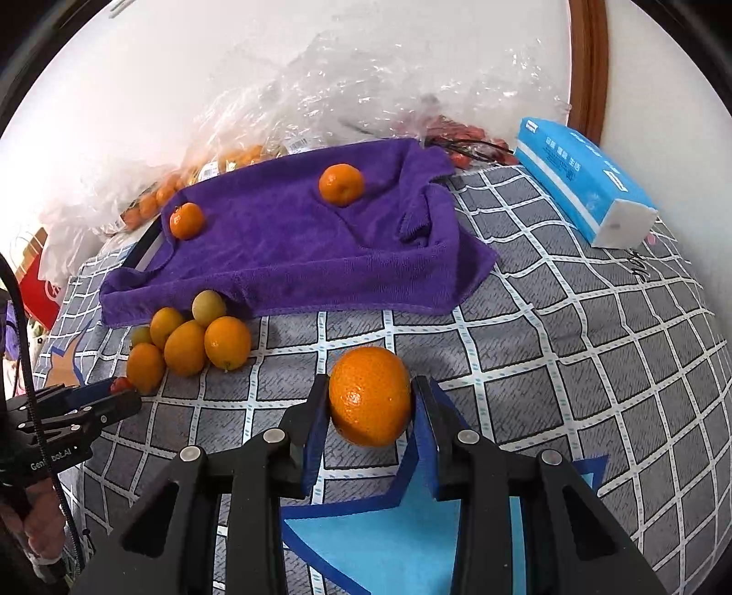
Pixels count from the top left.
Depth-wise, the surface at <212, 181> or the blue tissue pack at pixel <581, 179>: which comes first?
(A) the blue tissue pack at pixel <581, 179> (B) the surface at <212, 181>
(A)
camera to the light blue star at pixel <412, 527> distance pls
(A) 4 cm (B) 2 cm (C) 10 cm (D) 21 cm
(C)
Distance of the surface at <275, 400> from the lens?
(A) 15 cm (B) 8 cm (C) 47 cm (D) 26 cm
(A)
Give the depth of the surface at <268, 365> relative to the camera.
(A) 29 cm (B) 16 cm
(B)
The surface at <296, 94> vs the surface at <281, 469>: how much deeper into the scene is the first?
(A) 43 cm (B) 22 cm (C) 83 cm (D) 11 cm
(B)
